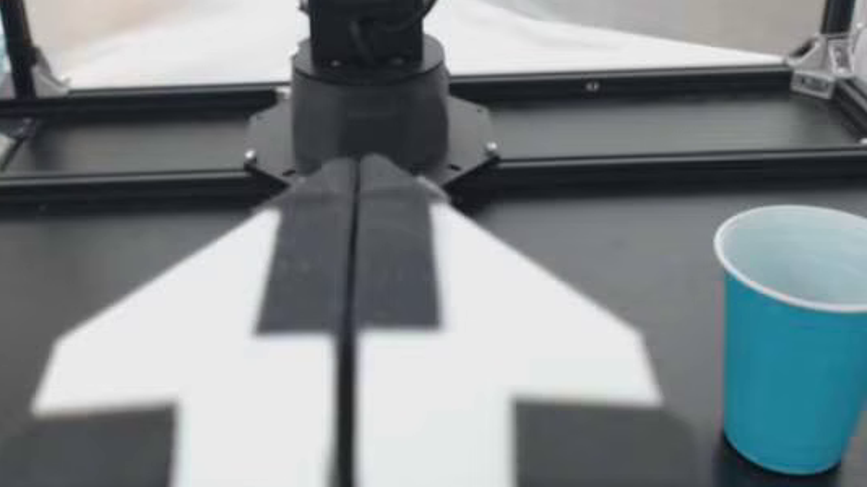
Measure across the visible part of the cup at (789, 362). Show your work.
Actual size ≈ 14.0 cm
Endpoints: (789, 205), (789, 474)
Size in pixels = 474 − 205 = 269 px
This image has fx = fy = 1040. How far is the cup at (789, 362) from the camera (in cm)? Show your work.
Depth = focal length × actual size ÷ size in pixels = 1040 × 14.0 ÷ 269 = 54.1 cm
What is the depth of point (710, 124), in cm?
92.5
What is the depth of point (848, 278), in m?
0.53
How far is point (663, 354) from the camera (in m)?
0.63
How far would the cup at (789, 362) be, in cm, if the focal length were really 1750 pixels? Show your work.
Depth = focal length × actual size ÷ size in pixels = 1750 × 14.0 ÷ 269 = 91.1 cm
